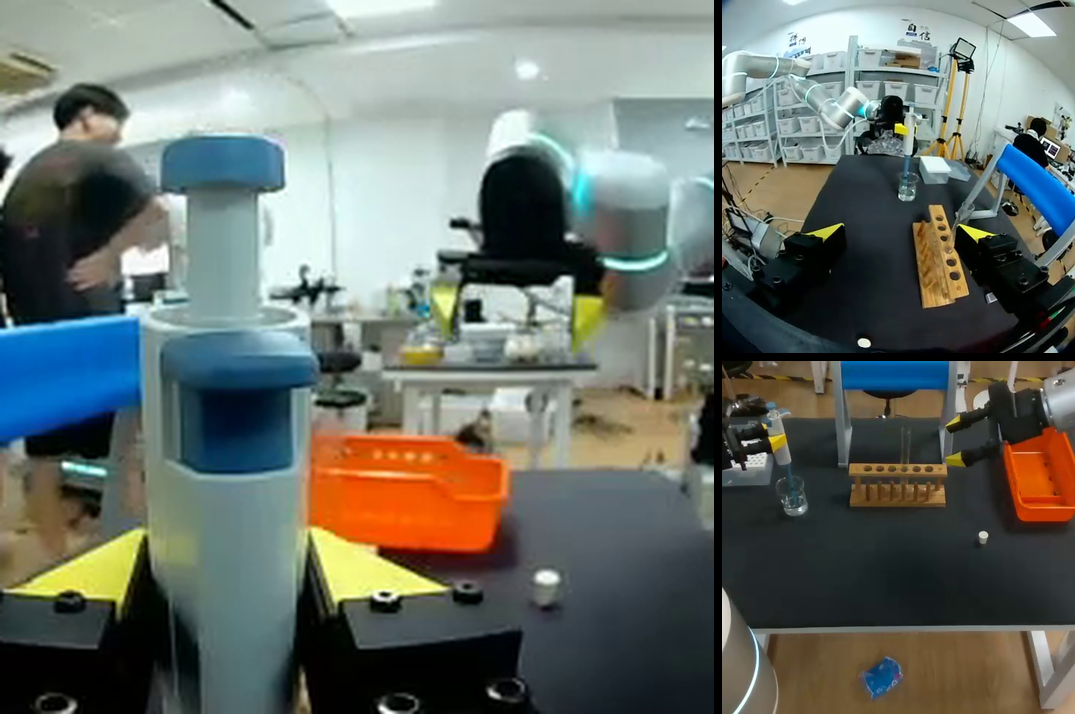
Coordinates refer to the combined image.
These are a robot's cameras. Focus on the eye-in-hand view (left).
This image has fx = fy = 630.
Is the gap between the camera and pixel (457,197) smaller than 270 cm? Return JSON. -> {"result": false}
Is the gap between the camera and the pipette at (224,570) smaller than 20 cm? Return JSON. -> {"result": true}
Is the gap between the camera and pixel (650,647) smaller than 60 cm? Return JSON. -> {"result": true}
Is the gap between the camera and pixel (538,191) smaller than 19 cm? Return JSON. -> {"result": false}
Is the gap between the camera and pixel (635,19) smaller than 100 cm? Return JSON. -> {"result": false}
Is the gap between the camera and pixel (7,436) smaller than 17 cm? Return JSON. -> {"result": false}
